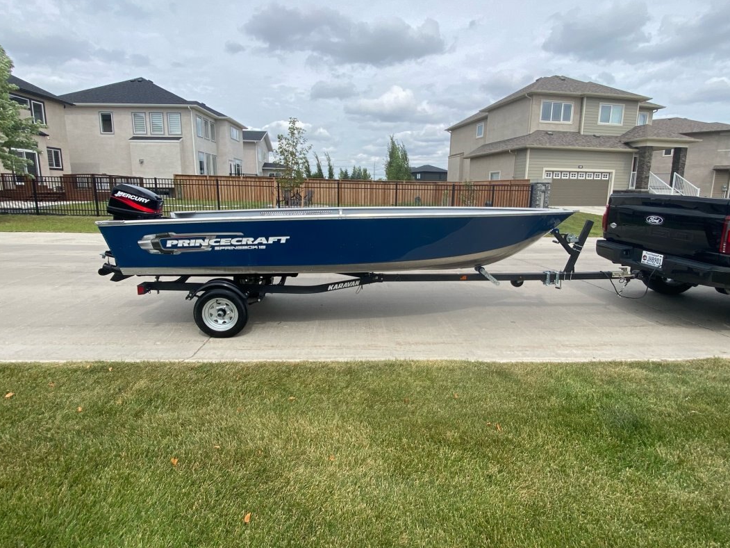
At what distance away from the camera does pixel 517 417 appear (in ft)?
10.5

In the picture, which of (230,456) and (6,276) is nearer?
(230,456)

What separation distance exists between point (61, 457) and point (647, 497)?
3378mm

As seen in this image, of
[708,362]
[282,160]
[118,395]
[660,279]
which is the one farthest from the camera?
[282,160]

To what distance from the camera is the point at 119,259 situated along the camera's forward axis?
4741 millimetres

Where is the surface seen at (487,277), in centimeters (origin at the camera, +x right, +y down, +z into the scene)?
(144, 3, 526)

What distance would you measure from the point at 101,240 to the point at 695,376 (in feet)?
43.7

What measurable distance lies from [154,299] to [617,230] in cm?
652

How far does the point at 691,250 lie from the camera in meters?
4.86

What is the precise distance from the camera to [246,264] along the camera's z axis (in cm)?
480

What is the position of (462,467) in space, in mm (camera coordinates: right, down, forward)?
(573, 1136, 2678)

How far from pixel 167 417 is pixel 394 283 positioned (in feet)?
17.3

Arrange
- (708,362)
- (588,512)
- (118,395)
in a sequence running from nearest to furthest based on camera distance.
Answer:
(588,512), (118,395), (708,362)

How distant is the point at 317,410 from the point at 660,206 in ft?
15.1

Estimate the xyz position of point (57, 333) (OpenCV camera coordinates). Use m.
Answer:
(-3.44, 0.65, 5.05)

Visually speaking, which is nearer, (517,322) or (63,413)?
(63,413)

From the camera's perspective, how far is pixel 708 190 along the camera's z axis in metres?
32.4

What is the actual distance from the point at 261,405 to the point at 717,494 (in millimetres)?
2840

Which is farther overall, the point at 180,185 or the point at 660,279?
the point at 180,185

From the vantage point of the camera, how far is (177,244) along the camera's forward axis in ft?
15.2

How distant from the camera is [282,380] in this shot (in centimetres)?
380

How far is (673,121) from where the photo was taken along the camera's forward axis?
31510 mm

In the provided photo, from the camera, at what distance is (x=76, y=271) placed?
8389mm
